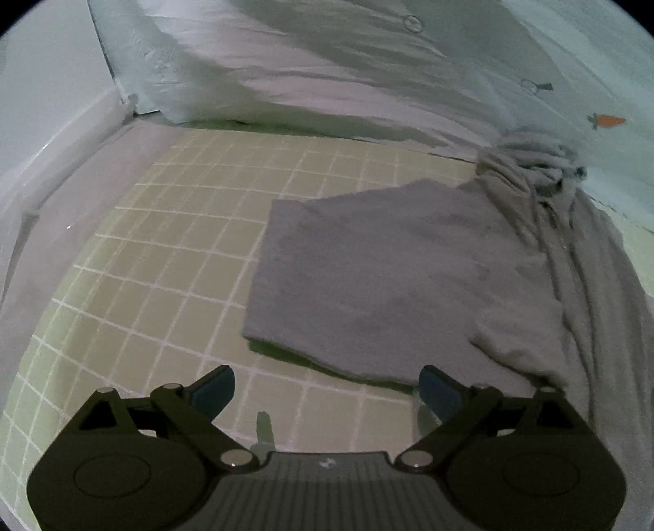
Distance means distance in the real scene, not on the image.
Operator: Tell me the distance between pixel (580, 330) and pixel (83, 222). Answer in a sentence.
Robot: The distance is about 0.543 meters.
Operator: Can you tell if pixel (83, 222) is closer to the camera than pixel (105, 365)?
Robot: nope
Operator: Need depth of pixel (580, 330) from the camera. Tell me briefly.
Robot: Somewhere near 0.191 meters.
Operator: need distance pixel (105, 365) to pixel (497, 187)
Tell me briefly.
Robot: Close to 0.410 meters.
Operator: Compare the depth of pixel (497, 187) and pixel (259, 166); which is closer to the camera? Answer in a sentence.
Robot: Pixel (497, 187) is closest.
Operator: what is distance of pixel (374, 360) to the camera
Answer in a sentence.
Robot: The camera is 0.201 meters from pixel (374, 360).
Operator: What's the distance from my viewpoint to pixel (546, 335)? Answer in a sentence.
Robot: Pixel (546, 335) sits about 0.194 meters away.
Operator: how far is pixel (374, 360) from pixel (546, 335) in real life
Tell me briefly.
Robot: Estimated: 0.141 meters.
